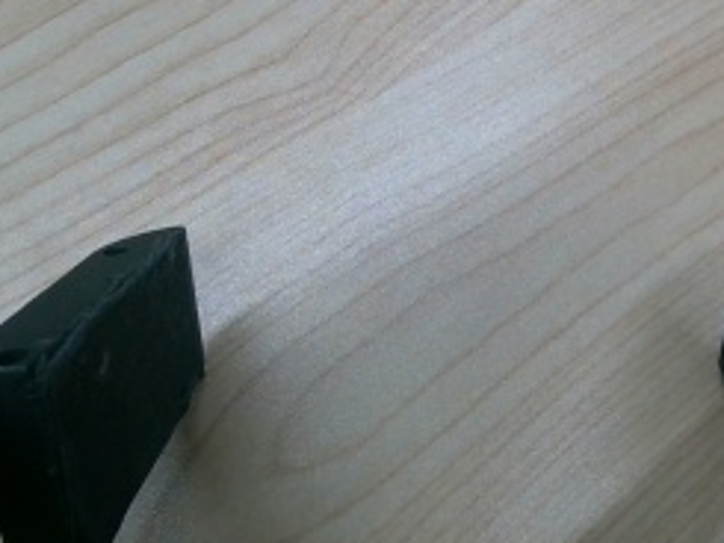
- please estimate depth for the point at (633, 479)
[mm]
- 92 mm.
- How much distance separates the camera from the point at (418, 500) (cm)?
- 9.4 cm.
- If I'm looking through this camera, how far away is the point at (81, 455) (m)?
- 0.067 m.
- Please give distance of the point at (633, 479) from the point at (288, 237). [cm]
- 6.8 cm.
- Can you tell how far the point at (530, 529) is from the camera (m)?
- 0.091 m.
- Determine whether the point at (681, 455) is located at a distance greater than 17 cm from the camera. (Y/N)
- N.
